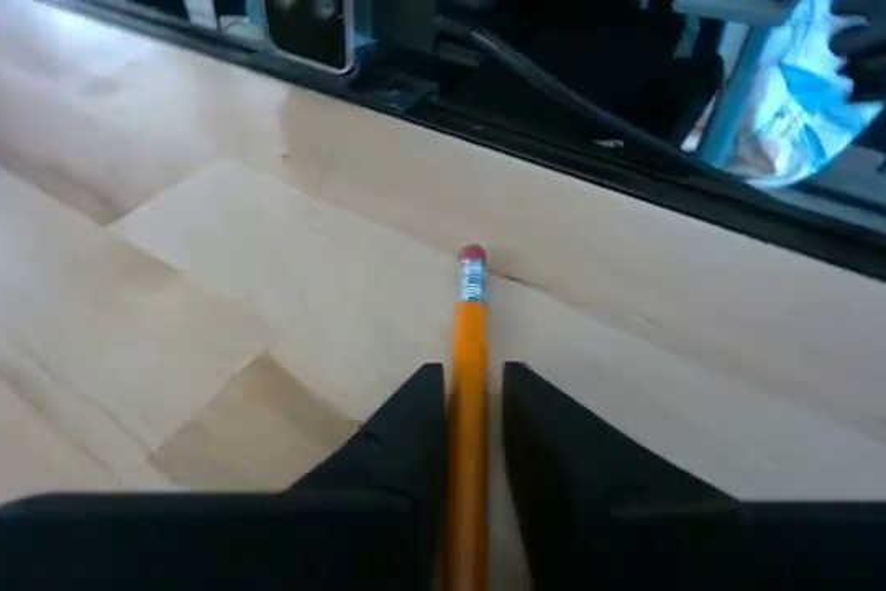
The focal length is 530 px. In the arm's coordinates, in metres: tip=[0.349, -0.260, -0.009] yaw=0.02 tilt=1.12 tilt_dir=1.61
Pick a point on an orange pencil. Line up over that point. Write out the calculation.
Orange pencil: pixel (470, 312)
Spot straight below the gripper: (479, 392)
Offset right in the image ~ -0.002 m
Offset up in the image ~ 0.007 m
Image right, in the arm's axes = (cos(yaw), sin(yaw)) = (cos(0.02), sin(0.02)) = (1.000, 0.020)
Image up, in the arm's axes = (-sin(yaw), cos(yaw)) = (-0.020, 1.000)
Move = offset right * image right + offset up * image up = -0.002 * (1.000, 0.020) + 0.007 * (-0.020, 1.000) = (-0.002, 0.007) m
Target = tip + move = (0.349, -0.260) + (-0.002, 0.007) = (0.347, -0.253) m
Distance to move = sqrt((-0.002)**2 + 0.007**2) = 0.007 m
Lined up to begin with (within 0.02 m)? 0.007 < 0.02, so yes
